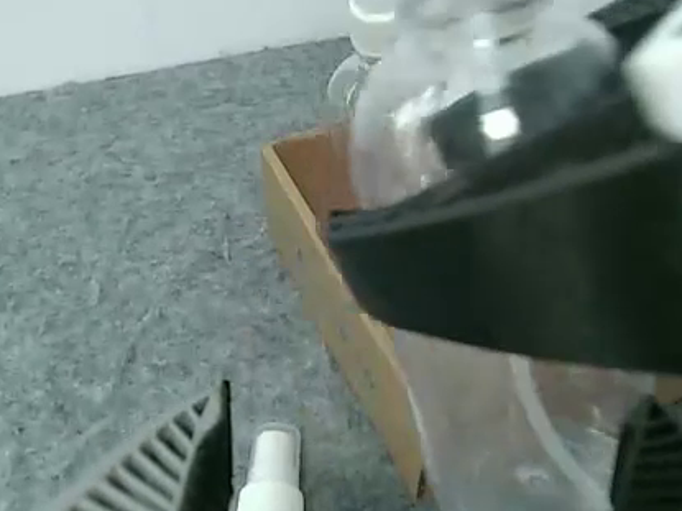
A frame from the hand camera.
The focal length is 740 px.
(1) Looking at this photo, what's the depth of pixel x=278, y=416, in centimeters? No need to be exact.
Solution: approx. 25 centimeters
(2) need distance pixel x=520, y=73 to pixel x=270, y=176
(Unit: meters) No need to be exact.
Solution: approx. 0.20 meters
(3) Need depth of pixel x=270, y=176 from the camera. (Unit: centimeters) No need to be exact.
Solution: approx. 29 centimeters
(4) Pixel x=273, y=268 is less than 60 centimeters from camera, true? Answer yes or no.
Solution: yes
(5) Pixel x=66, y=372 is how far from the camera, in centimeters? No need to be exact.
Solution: approx. 27 centimeters
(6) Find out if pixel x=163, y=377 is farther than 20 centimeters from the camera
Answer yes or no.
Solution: yes
